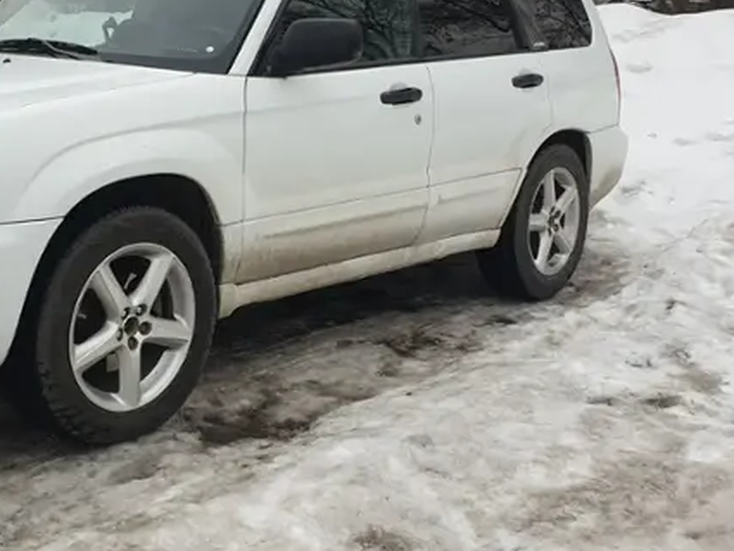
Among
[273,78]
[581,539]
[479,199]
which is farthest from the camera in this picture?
[479,199]

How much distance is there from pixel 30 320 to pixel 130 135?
0.65 m

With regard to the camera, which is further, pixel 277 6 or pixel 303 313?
pixel 303 313

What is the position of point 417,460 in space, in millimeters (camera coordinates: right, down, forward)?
(156, 588, 3936)

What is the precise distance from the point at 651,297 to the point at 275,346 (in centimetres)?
195

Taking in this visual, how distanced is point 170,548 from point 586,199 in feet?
11.7

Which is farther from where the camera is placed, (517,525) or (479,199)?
(479,199)

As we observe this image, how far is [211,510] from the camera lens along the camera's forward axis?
11.4ft

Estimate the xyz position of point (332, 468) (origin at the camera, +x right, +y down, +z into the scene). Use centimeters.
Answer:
(-11, 60, 380)

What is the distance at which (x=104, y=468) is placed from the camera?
147 inches

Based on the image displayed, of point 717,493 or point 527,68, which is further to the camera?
point 527,68

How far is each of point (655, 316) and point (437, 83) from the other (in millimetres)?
1552

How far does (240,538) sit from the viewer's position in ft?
10.9

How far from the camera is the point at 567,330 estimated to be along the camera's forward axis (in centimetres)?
547

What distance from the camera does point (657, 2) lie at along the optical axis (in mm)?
32670

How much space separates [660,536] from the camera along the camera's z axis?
11.9 feet

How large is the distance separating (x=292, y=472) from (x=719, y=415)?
173cm

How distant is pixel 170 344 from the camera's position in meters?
4.01

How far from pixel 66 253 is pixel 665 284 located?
350cm

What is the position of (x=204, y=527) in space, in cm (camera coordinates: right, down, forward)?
(-45, 70, 337)

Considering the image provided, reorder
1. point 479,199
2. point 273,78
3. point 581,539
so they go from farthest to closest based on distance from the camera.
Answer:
point 479,199 > point 273,78 > point 581,539

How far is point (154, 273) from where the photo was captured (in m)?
3.87

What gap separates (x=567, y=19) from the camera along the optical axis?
6.13 metres
